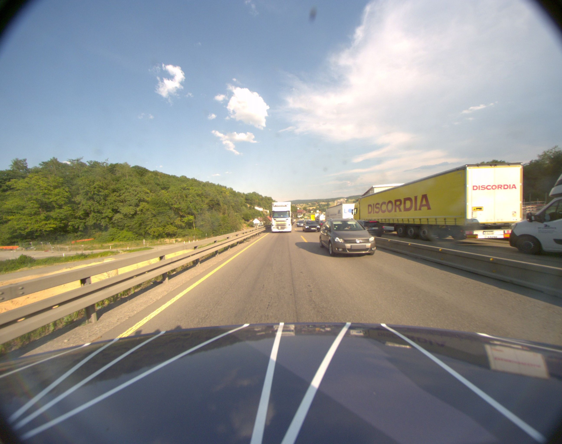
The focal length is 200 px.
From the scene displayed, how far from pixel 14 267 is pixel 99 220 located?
3060 cm

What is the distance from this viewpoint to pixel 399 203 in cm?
1500

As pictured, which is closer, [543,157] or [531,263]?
[531,263]

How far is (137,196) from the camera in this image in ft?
255

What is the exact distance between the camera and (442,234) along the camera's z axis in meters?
12.6

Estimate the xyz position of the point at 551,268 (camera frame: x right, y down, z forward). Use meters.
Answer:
(8.23, 1.36, 6.02)

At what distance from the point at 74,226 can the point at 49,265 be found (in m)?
34.9

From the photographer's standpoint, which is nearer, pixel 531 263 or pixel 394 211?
pixel 531 263

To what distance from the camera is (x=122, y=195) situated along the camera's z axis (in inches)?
3084

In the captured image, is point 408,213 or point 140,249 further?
point 140,249

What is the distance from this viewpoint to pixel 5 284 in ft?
96.9

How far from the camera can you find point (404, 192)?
14.4 meters

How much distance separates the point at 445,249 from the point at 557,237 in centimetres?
360

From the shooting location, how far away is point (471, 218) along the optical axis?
31.2 feet

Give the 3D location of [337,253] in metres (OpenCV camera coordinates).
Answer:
(2.33, 1.24, 8.32)

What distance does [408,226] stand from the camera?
14.1 m

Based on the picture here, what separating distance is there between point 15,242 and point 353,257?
112523 millimetres

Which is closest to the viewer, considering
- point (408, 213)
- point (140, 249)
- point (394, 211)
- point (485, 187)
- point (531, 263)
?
point (531, 263)

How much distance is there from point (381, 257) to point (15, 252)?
99428 mm

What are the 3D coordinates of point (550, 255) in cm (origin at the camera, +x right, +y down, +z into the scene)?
(923, 109, 680)

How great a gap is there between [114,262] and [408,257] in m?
30.1

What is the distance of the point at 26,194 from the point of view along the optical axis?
63.9 meters

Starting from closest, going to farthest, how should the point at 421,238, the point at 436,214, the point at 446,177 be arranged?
1. the point at 446,177
2. the point at 436,214
3. the point at 421,238
